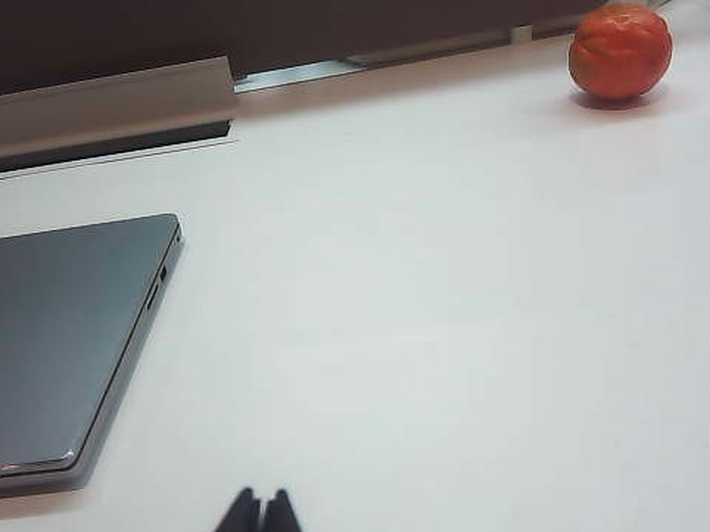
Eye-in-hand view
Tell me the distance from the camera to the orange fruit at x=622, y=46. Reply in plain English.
The orange fruit at x=622, y=46 is at a depth of 20.3 inches.
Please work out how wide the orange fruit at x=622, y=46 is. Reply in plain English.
The width across the orange fruit at x=622, y=46 works out to 2.9 inches.
